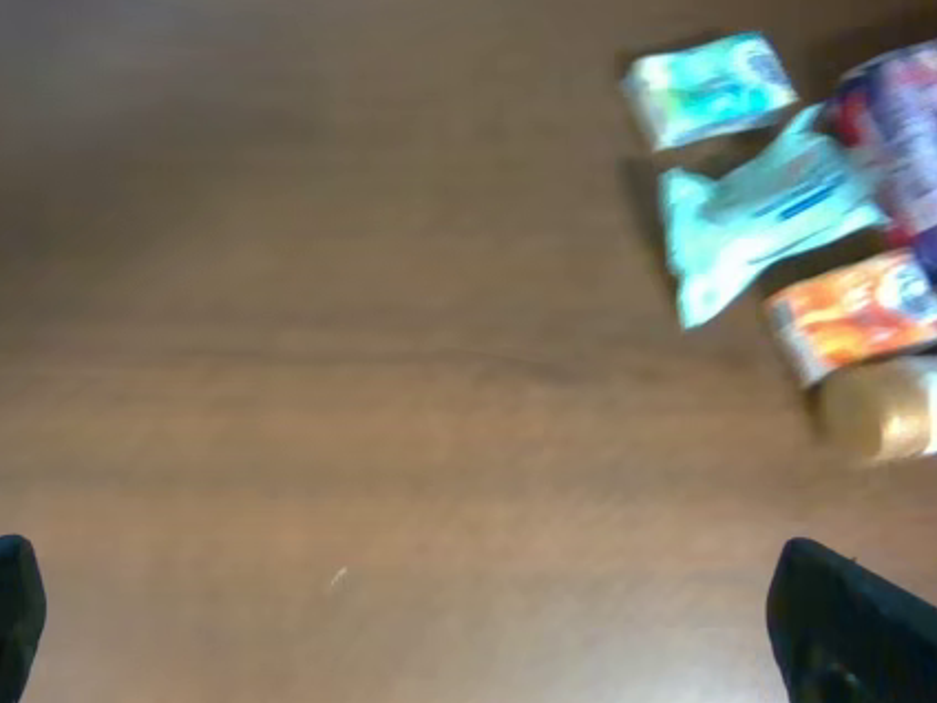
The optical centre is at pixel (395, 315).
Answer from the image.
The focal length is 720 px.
<question>Using the camera axes x right, y down, z forward, what are the x, y, z coordinates of the small teal-and-white pack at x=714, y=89 in cm?</question>
<answer>[18.2, -12.9, 40.7]</answer>
<question>Please state where the tube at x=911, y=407 is relative to the camera as three numbers (x, y, z) in cm, using axes x right, y down, z forward.</question>
<answer>[24.3, 4.3, 33.4]</answer>
